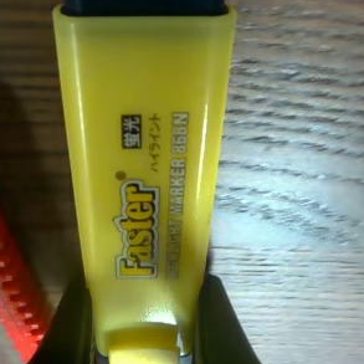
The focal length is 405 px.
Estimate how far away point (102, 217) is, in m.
0.07
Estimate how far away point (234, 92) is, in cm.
7.3
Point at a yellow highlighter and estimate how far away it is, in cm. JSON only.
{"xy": [143, 161], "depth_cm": 6.5}
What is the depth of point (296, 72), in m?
0.07
